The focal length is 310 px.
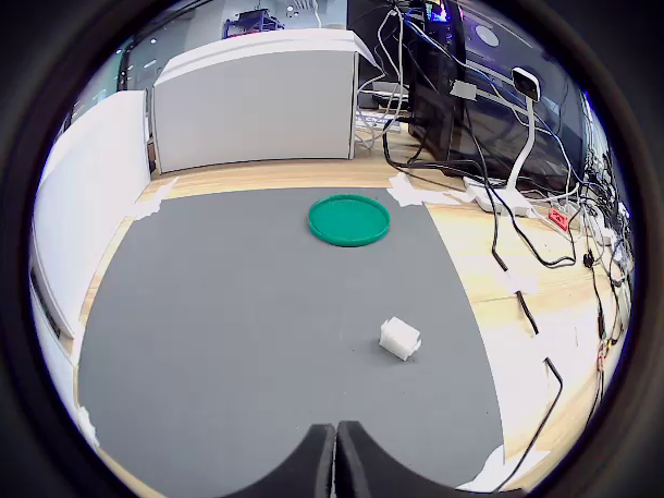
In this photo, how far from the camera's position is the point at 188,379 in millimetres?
181

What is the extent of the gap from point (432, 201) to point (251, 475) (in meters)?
0.365

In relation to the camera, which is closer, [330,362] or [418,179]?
[330,362]

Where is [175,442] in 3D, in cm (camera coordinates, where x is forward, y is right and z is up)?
(13.4, -11.1, -13.4)

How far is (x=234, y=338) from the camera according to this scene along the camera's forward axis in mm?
215

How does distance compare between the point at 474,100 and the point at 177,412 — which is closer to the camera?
the point at 177,412

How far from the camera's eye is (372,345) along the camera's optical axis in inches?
8.40

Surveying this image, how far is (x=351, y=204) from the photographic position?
35.0 cm

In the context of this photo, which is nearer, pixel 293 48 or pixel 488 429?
pixel 488 429

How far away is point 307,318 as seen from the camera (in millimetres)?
232

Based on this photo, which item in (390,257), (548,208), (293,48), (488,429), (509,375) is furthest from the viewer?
(548,208)

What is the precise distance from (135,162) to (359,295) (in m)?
0.403

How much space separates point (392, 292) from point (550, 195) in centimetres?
46.1

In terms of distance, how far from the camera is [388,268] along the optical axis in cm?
27.5

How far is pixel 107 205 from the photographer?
28.9 centimetres

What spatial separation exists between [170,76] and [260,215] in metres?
0.312

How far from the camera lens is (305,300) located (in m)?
0.246

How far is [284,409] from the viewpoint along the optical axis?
173 mm

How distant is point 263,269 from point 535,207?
1.441 feet

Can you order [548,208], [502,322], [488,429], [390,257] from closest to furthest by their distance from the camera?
1. [488,429]
2. [502,322]
3. [390,257]
4. [548,208]

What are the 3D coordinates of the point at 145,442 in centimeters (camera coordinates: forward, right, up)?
(12.2, -14.3, -14.4)

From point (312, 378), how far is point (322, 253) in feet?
0.421

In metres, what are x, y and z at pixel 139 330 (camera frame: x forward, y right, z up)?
(0.208, -0.171, -0.070)
